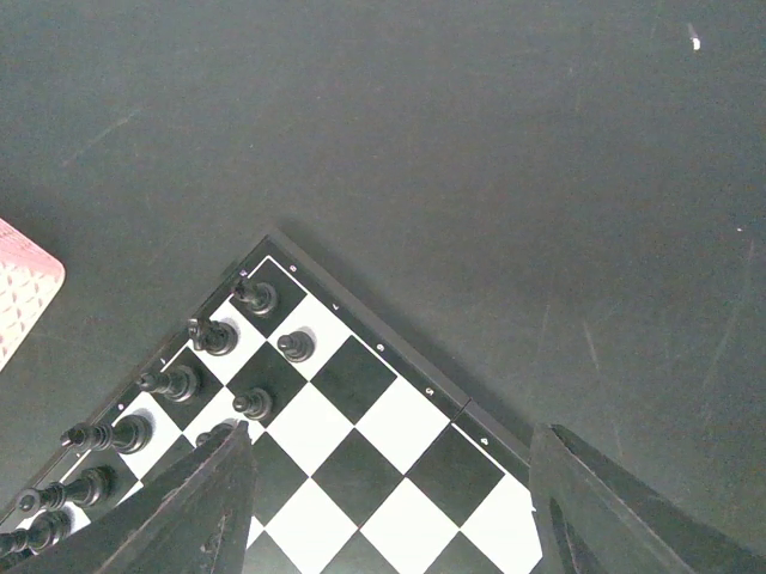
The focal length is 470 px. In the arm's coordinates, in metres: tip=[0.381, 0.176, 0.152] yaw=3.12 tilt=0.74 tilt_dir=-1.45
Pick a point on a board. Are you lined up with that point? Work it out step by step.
Board: at (387, 475)
Where the gripper would land if lowered straight down: (427, 434)
Offset right in the picture ≈ -0.019 m
Offset up in the picture ≈ -0.017 m
Picture right, in the arm's axes = (cos(yaw), sin(yaw)) = (cos(3.12), sin(3.12)) = (-1.000, 0.022)
Picture up, in the arm's axes = (-sin(yaw), cos(yaw)) = (-0.022, -1.000)
Move = offset right · picture right + offset up · picture up = -0.019 · (-1.000, 0.022) + (-0.017) · (-0.022, -1.000) = (0.019, 0.017) m
Goal = tip + move = (0.381, 0.176) + (0.019, 0.017) = (0.400, 0.193) m
Length of the move = √(0.019² + 0.017²) = 0.025 m
Lined up (within 0.02 m)? 0.025 ≥ 0.02, so no
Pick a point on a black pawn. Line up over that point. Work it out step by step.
Black pawn: at (296, 346)
Where the gripper would land if lowered straight down: (427, 434)
Offset right in the picture ≈ -0.061 m
Offset up in the picture ≈ 0.042 m
Picture right, in the arm's axes = (cos(yaw), sin(yaw)) = (cos(3.12), sin(3.12)) = (-1.000, 0.022)
Picture up, in the arm's axes = (-sin(yaw), cos(yaw)) = (-0.022, -1.000)
Move = offset right · picture right + offset up · picture up = -0.061 · (-1.000, 0.022) + 0.042 · (-0.022, -1.000) = (0.060, -0.043) m
Goal = tip + move = (0.381, 0.176) + (0.060, -0.043) = (0.441, 0.133) m
Length of the move = √(0.060² + (-0.043)²) = 0.074 m
Lined up already (within 0.02 m)? 0.074 ≥ 0.02, so no
